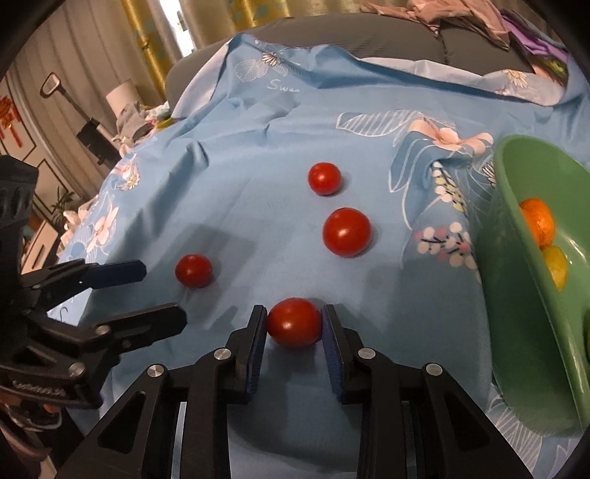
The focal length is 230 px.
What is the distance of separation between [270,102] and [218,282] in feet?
0.96

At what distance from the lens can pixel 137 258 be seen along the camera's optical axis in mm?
187

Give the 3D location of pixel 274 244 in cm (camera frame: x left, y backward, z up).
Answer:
(1.5, -16.7, 0.6)

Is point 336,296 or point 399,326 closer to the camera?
point 399,326

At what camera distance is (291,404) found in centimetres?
9.6

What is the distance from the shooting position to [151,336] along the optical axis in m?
0.09

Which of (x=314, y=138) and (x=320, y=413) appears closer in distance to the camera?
(x=320, y=413)

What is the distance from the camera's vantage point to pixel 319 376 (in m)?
0.10

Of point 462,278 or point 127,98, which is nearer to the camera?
point 462,278

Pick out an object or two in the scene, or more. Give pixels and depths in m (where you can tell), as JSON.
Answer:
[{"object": "green bowl", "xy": [523, 294]}, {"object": "cloth", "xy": [257, 129], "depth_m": 0.241}]

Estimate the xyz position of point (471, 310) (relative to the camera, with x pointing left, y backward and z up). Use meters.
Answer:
(-0.079, -0.076, -0.026)

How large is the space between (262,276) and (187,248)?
0.08 m

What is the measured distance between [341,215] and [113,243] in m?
0.28

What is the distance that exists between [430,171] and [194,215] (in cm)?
21.6

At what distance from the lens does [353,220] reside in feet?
0.44

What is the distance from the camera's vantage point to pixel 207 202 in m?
0.22

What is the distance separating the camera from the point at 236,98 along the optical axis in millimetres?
384

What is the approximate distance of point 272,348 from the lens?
12.0 cm
